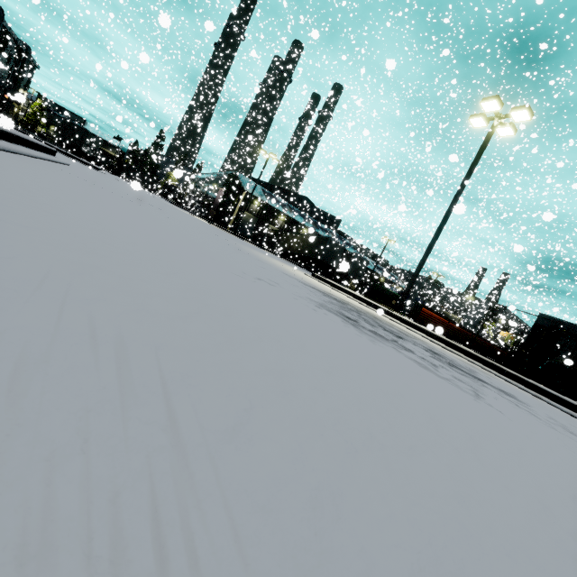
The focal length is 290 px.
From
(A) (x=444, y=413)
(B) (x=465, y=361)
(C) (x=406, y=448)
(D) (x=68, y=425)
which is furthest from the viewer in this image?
(B) (x=465, y=361)

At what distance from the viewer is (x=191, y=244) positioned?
371 cm

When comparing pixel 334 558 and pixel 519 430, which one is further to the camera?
pixel 519 430

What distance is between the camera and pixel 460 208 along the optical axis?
4359 mm

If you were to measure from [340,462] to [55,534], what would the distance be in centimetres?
56

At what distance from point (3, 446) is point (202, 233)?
7408 mm

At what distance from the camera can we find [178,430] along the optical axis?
571mm

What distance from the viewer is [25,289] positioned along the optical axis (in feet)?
2.64

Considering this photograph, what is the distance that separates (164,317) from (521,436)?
2352mm

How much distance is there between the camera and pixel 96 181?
7.91 m

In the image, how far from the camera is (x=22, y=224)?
1341 mm

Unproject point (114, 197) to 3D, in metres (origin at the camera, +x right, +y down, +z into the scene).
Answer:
(-3.21, -1.67, 5.31)

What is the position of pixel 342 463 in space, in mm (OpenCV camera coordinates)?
(130, 425, 699)

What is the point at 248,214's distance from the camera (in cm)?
4397

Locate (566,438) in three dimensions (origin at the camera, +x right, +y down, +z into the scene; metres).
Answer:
(2.60, 1.41, 2.70)

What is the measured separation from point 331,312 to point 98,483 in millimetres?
3428

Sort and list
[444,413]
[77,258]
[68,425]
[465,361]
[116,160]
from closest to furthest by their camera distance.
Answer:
1. [68,425]
2. [77,258]
3. [444,413]
4. [465,361]
5. [116,160]

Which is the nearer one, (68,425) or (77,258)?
(68,425)

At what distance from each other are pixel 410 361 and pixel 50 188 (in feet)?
12.5

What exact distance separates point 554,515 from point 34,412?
1546 mm

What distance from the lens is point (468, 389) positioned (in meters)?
2.87

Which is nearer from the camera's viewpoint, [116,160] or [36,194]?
[36,194]

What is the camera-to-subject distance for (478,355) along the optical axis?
8336 millimetres
